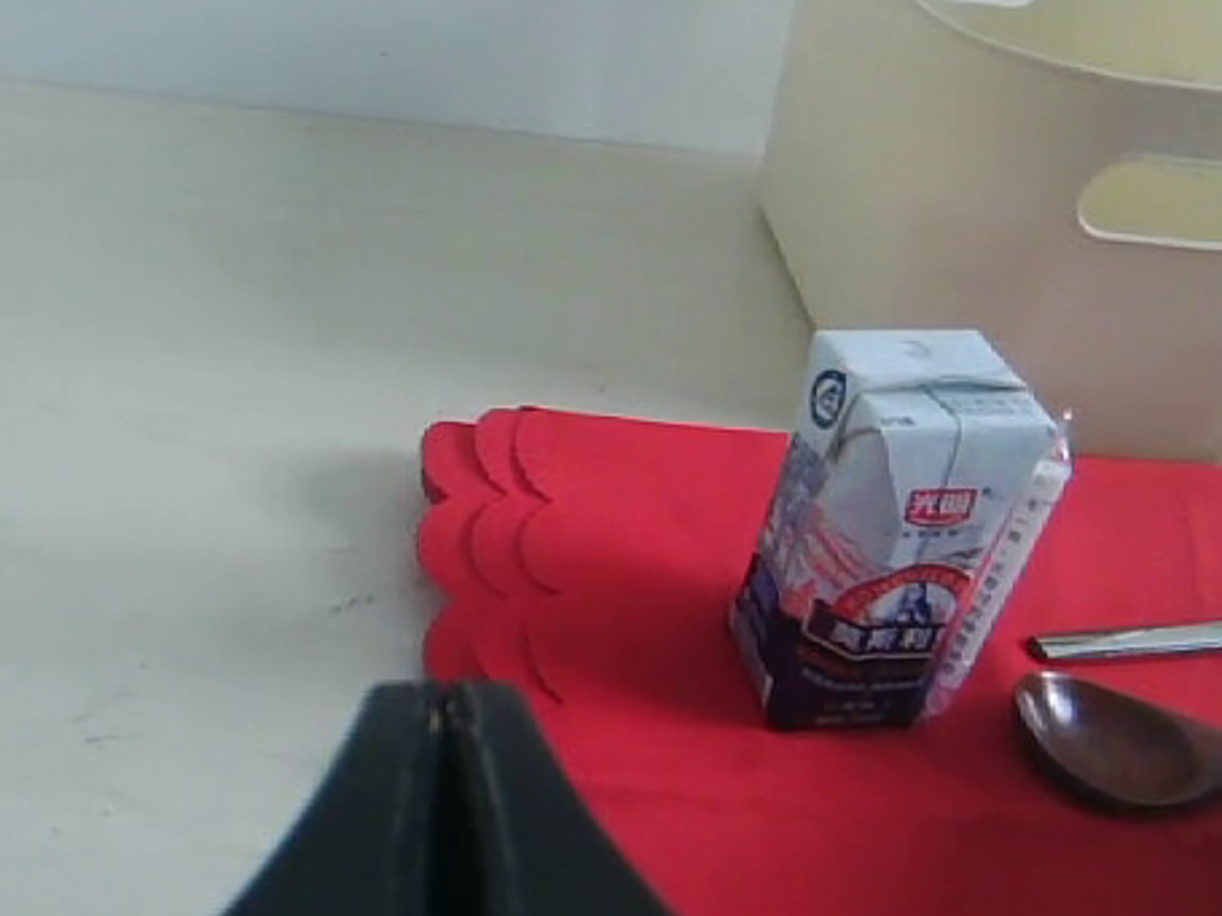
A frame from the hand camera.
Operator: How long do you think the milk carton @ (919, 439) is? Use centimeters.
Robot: 10.6 cm
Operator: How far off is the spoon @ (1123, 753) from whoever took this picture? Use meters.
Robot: 0.350 m
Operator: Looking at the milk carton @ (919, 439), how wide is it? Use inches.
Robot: 2.1 in
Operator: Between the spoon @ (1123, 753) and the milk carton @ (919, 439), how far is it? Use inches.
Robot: 4.9 in
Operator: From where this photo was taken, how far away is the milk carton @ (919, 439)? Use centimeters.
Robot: 29.1 cm
